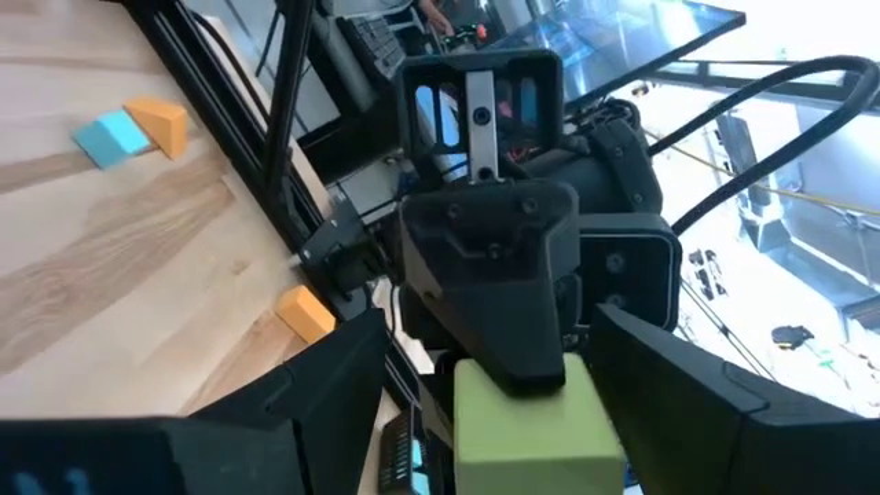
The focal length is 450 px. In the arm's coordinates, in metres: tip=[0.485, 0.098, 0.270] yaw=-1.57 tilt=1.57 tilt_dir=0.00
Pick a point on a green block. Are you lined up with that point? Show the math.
Green block: pixel (536, 444)
Spot straight below the gripper: (487, 326)
Error right in the image ≈ 0.009 m
Error up in the image ≈ -0.032 m
Image right, in the arm's axes = (cos(yaw), sin(yaw)) = (cos(-1.57), sin(-1.57)) = (0.001, -1.000)
Image up, in the arm's axes = (-sin(yaw), cos(yaw)) = (1.000, 0.001)
Move = error right * image right + error up * image up = 0.009 * (0.001, -1.000) + (-0.032) * (1.000, 0.001) = (-0.032, -0.009) m
Goal = tip + move = (0.485, 0.098) + (-0.032, -0.009) = (0.453, 0.089) m
Length of the move = sqrt((-0.032)^2 + (-0.009)^2) = 0.033 m
Lined up (within 0.02 m)? 0.033 >= 0.02, so no
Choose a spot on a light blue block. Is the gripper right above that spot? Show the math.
Light blue block: pixel (112, 139)
Spot straight below the gripper: (487, 326)
Error right in the image ≈ -0.135 m
Error up in the image ≈ 0.246 m
Image right, in the arm's axes = (cos(yaw), sin(yaw)) = (cos(-1.57), sin(-1.57)) = (0.001, -1.000)
Image up, in the arm's axes = (-sin(yaw), cos(yaw)) = (1.000, 0.001)
Move = error right * image right + error up * image up = -0.135 * (0.001, -1.000) + 0.246 * (1.000, 0.001) = (0.246, 0.135) m
Goal = tip + move = (0.485, 0.098) + (0.246, 0.135) = (0.731, 0.233) m
Length of the move = sqrt(0.246^2 + 0.135^2) = 0.281 m
Lined up (within 0.02 m)? 0.281 >= 0.02, so no
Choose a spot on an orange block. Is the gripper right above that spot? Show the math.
Orange block: pixel (160, 116)
Spot straight below the gripper: (487, 326)
Error right in the image ≈ -0.147 m
Error up in the image ≈ 0.316 m
Image right, in the arm's axes = (cos(yaw), sin(yaw)) = (cos(-1.57), sin(-1.57)) = (0.001, -1.000)
Image up, in the arm's axes = (-sin(yaw), cos(yaw)) = (1.000, 0.001)
Move = error right * image right + error up * image up = -0.147 * (0.001, -1.000) + 0.316 * (1.000, 0.001) = (0.316, 0.147) m
Goal = tip + move = (0.485, 0.098) + (0.316, 0.147) = (0.801, 0.245) m
Length of the move = sqrt(0.316^2 + 0.147^2) = 0.349 m
Lined up (within 0.02 m)? 0.349 >= 0.02, so no
